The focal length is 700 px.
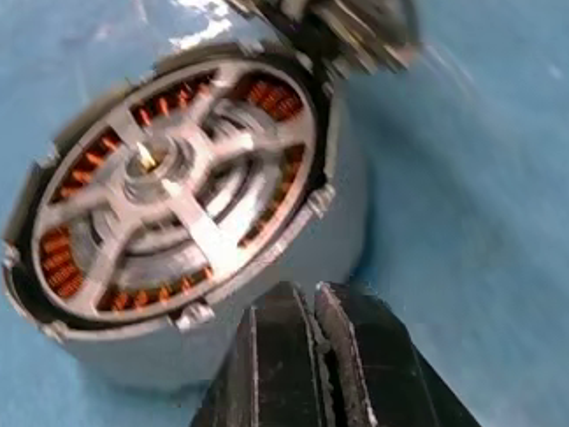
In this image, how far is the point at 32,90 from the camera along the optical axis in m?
0.287

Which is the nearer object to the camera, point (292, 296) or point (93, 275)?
point (292, 296)

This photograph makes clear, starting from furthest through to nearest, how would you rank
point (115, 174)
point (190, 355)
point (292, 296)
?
point (115, 174), point (190, 355), point (292, 296)

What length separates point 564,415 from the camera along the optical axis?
0.448 ft

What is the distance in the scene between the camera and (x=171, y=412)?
16.9 centimetres

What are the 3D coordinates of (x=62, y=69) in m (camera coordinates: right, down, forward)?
(-0.094, -0.061, 0.287)

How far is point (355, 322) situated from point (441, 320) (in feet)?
0.270

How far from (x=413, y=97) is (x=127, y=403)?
117mm

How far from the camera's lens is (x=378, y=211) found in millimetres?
184

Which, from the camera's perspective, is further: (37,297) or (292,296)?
(37,297)

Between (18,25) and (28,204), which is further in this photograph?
(18,25)

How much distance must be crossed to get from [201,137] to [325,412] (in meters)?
0.113

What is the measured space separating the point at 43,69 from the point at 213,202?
171 millimetres

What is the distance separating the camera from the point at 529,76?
0.633ft

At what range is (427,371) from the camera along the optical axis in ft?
0.249

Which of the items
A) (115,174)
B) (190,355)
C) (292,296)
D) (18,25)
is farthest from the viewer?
(18,25)

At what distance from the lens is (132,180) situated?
171 mm

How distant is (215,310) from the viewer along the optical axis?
0.464 feet

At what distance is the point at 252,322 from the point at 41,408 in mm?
125

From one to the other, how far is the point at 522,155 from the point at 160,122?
9.4cm

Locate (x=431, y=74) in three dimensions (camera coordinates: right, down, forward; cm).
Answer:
(4.2, -4.0, 20.6)

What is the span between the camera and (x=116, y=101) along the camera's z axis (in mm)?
195

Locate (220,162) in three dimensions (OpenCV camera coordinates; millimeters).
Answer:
(-15, -12, 166)
